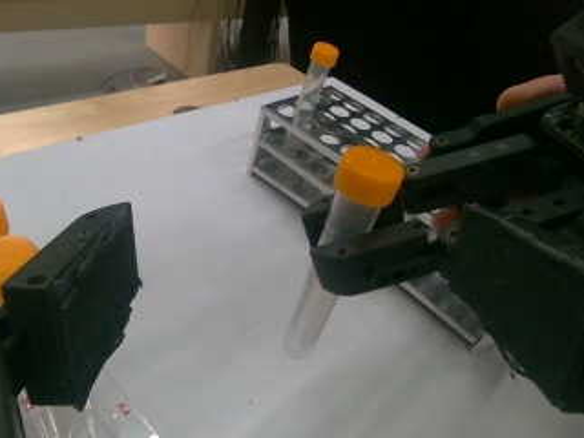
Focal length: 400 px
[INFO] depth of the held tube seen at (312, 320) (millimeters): 170
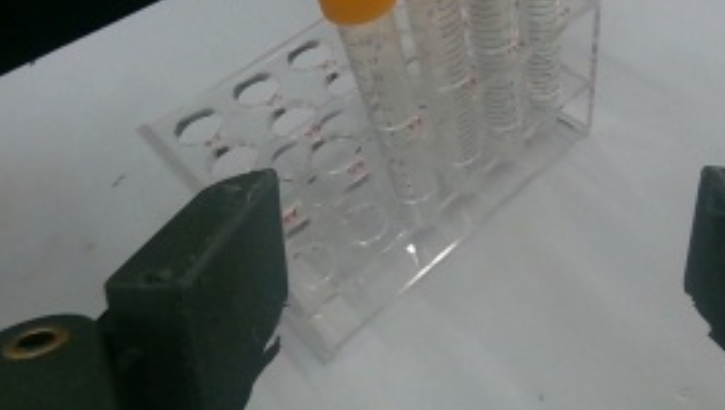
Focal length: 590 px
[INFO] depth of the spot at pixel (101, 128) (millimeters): 345
